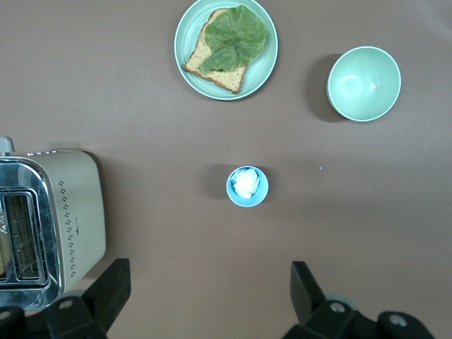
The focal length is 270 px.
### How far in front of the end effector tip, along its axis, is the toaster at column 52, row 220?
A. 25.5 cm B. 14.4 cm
A.

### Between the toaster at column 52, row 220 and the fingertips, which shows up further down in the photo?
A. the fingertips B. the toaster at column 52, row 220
A.

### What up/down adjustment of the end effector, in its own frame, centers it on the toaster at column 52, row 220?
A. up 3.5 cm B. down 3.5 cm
B.

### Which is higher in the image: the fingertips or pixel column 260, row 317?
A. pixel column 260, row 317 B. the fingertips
B.

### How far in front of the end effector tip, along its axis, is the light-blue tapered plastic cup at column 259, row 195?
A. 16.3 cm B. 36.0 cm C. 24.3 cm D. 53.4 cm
B.

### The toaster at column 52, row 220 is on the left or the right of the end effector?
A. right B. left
B.

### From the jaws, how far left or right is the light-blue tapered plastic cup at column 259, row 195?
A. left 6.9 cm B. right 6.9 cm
B.

